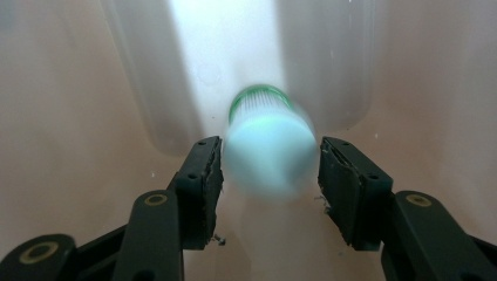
> Teleop here, how wide is the green-ringed cap located at x=269, y=150 so I can set the jaws? A rough figure will do. Tell me briefly.
About 36 millimetres.
